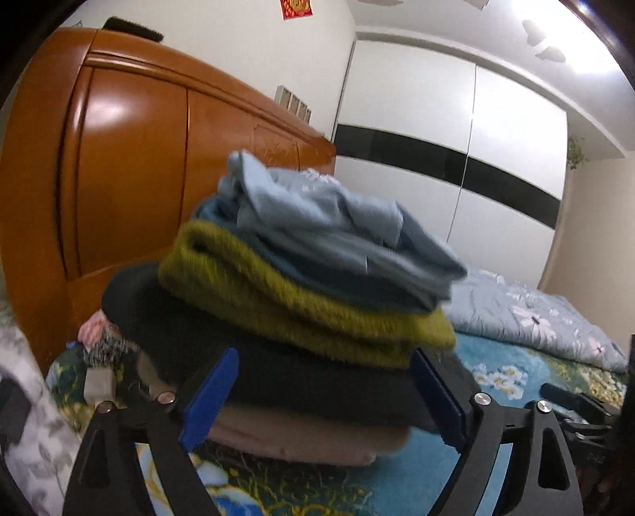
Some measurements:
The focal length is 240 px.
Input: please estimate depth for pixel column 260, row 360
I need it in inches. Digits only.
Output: 7.0
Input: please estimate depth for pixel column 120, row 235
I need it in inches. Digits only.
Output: 13.6
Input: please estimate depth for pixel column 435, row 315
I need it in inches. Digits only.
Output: 8.4
